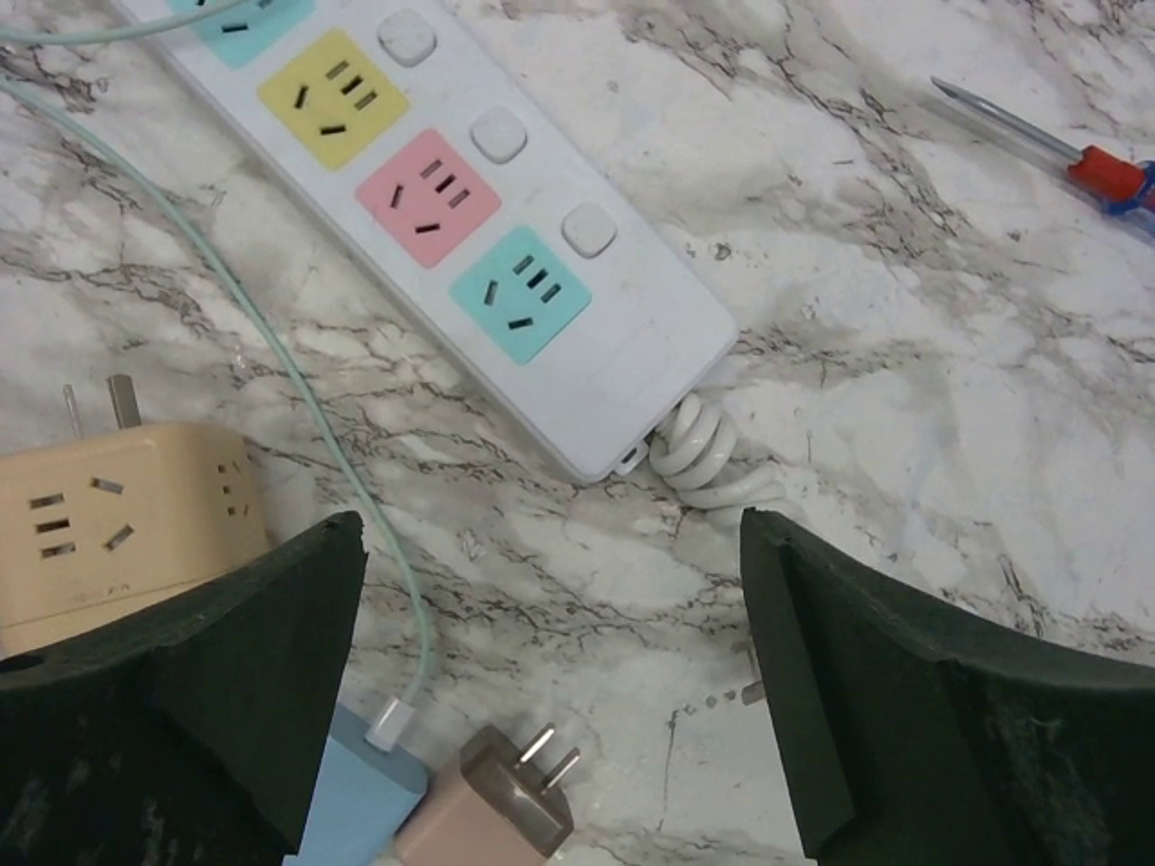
Input: In the image, should the socket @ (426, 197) move up or down to reach the plug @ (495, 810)?
Output: Down
Input: Does the teal outlet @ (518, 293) measure over 20 millimeters across? Return a boolean.
Output: True
Input: If the plug were slid to the teal outlet, which way would it move in the image, down or up?
Output: Up
Input: From this view, does the socket appear narrower than 77 millimeters? Return a boolean.
Output: True
